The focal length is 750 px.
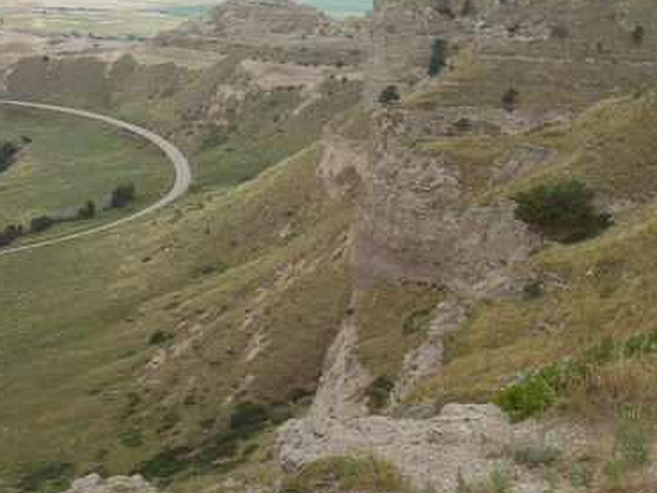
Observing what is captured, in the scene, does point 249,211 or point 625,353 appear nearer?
point 625,353

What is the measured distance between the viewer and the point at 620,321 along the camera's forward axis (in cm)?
1869

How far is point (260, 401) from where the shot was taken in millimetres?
41207

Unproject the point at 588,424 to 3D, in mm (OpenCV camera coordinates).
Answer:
(4159, 2847, 11895)

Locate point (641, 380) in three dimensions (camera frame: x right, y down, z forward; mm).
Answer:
(5204, 2231, 12218)

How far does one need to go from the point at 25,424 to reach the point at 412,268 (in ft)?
78.5

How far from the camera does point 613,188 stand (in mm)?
30532

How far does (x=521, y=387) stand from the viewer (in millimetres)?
13604

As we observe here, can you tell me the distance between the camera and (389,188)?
40.9 m

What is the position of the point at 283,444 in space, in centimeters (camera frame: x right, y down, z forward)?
(-79, 362, 1435)

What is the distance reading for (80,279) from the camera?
238 ft

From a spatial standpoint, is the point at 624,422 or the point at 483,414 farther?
the point at 483,414

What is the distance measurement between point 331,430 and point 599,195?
20.0 m

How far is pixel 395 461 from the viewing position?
39.6 feet

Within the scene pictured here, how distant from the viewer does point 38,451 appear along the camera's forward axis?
42.0 m

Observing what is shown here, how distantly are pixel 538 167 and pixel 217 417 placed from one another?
69.5 ft

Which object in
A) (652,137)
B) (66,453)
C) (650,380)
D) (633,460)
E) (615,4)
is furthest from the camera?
(615,4)

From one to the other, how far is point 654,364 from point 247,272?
47250 millimetres

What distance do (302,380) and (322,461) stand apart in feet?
102

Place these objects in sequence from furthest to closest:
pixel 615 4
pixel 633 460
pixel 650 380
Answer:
pixel 615 4, pixel 650 380, pixel 633 460

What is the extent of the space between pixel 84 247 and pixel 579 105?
51554mm

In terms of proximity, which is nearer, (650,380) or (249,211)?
(650,380)

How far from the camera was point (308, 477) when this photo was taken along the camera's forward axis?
11294 mm
